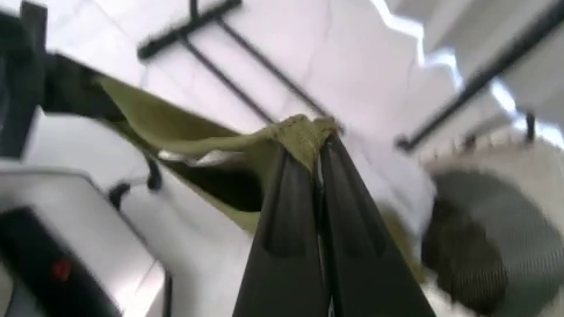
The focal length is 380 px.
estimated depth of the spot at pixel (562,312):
25.7in
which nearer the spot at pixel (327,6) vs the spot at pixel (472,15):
the spot at pixel (472,15)
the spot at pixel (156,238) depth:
35.3in
